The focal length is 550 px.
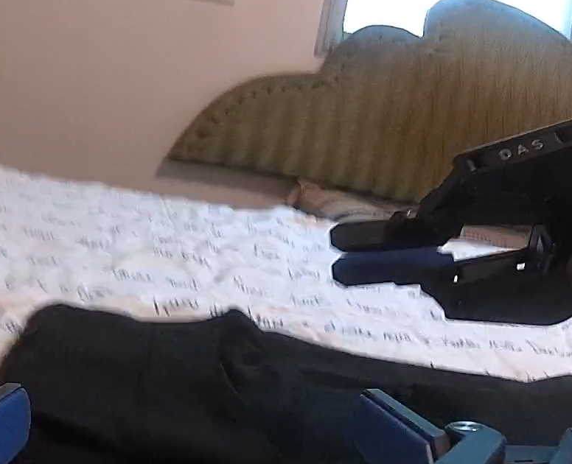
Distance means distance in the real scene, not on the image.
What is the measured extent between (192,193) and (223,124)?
0.731 feet

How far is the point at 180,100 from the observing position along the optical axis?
1518 mm

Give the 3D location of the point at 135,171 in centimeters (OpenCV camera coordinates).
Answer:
(-42.6, -17.5, 153.1)

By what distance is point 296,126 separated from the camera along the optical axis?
1.588 metres

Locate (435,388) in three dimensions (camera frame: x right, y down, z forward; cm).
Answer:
(10.2, 10.2, 34.8)

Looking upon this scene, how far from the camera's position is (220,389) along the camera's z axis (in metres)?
0.297

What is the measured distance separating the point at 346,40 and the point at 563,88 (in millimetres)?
891

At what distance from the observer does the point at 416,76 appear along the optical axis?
1.648 meters

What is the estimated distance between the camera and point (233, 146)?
1.552 metres

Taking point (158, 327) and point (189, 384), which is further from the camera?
point (158, 327)

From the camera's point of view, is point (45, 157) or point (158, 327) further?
point (45, 157)

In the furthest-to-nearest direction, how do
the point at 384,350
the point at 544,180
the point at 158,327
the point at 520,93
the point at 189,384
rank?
the point at 520,93
the point at 384,350
the point at 158,327
the point at 189,384
the point at 544,180

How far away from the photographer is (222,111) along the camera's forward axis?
1.523 meters

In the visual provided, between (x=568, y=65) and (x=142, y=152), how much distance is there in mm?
1564

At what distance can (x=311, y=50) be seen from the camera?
1594 mm

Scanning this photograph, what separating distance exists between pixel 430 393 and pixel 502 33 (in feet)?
5.578

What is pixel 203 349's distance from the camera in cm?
33.8

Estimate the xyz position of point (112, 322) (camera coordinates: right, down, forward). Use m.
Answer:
(-0.110, 0.058, 0.335)

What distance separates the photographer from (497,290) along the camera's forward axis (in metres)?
0.257

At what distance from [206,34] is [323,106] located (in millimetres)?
398

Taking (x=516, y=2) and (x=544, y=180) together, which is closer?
(x=544, y=180)

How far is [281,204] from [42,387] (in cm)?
141.1

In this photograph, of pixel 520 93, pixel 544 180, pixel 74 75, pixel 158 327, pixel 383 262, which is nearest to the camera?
pixel 544 180
